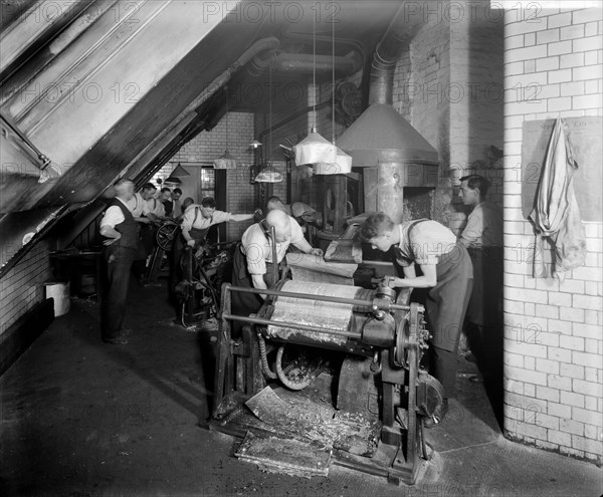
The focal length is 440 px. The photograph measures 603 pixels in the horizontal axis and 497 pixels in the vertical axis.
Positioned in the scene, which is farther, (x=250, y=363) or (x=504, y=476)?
(x=250, y=363)

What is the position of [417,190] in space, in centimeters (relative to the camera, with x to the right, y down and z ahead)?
(166, -83, 632)

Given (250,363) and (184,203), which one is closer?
(250,363)

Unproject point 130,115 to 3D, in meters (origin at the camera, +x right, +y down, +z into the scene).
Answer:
(-1.33, -1.03, 3.43)

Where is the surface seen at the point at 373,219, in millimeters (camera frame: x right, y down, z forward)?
(607, -246, 3742)

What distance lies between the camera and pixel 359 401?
142 inches

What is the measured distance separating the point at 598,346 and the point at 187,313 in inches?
194

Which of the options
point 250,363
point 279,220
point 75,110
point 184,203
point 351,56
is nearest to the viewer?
point 75,110

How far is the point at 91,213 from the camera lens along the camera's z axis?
26.3 ft

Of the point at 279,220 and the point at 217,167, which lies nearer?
the point at 279,220

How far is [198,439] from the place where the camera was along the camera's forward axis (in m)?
3.47

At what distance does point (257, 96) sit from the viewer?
1173 cm

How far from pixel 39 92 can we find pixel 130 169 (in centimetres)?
450

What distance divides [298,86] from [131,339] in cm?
669

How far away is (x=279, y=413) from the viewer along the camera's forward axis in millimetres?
3586

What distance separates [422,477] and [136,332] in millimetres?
4286

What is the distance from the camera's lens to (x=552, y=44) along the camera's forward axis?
3.15 metres

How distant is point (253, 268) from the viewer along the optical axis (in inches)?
171

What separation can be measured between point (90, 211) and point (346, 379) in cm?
610

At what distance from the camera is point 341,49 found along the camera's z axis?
8.05 m

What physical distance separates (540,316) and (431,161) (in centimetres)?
290

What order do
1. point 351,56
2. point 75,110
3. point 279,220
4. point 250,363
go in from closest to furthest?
point 75,110, point 250,363, point 279,220, point 351,56

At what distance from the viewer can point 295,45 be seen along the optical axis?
816 centimetres
